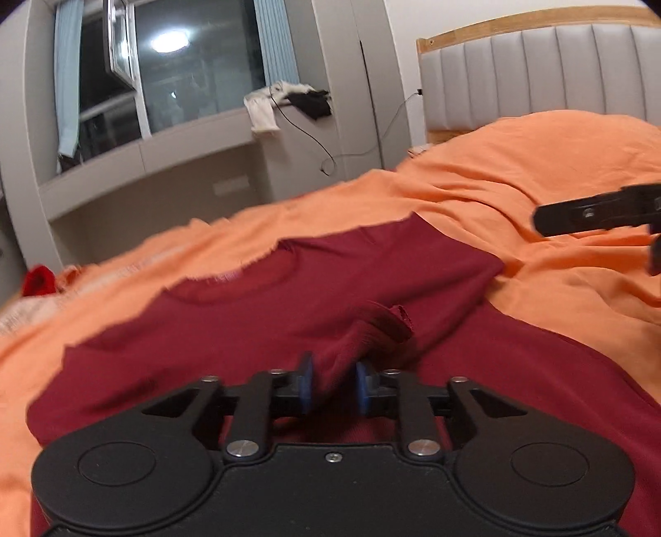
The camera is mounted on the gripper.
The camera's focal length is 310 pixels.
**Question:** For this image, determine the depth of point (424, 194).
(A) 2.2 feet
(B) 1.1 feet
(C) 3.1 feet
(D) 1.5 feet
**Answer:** (D)

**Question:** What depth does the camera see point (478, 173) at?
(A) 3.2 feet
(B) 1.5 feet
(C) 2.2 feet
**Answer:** (B)

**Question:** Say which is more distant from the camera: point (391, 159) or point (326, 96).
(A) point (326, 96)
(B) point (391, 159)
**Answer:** (B)

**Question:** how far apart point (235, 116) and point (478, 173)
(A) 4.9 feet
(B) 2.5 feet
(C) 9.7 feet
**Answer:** (A)

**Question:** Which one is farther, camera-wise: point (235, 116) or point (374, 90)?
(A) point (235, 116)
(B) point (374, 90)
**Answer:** (B)

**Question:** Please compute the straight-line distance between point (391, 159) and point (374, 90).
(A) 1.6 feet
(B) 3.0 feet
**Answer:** (A)

